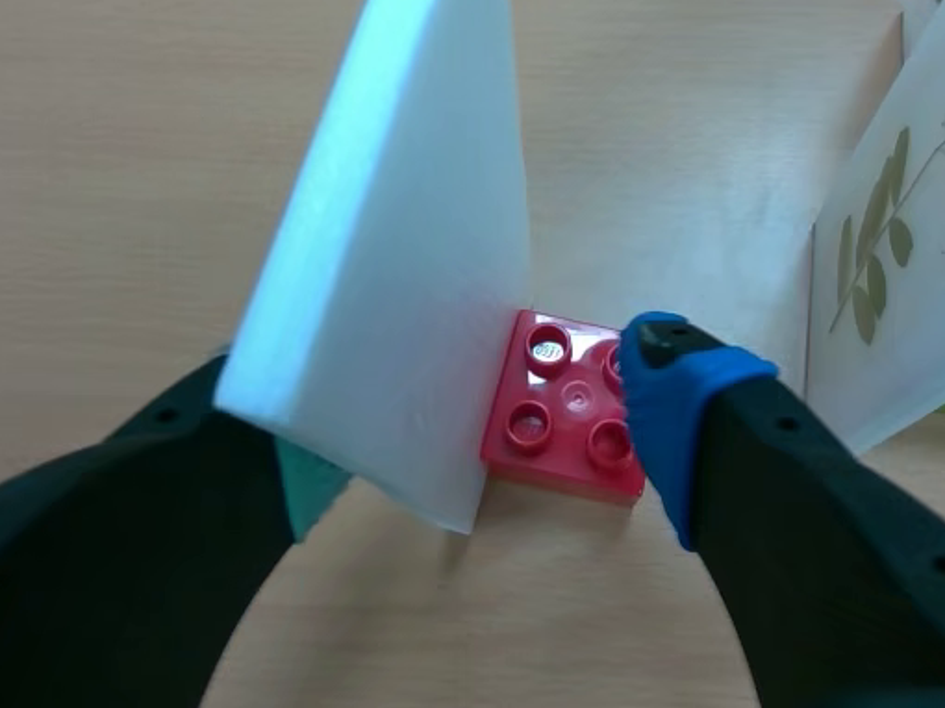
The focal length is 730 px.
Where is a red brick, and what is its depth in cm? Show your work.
Position in the image: (566, 408)
Opposite edges: (557, 490), (592, 325)
Size in the image = √((592 − 557)² + (490 − 325)²) = 169 px
Real size ≈ 3.6 cm
Depth = focal length × real size ÷ size in the image = 730 × 3.6 ÷ 169 = 15.6 cm
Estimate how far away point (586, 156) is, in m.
0.189
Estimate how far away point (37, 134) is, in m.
0.204
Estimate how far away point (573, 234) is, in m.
0.181
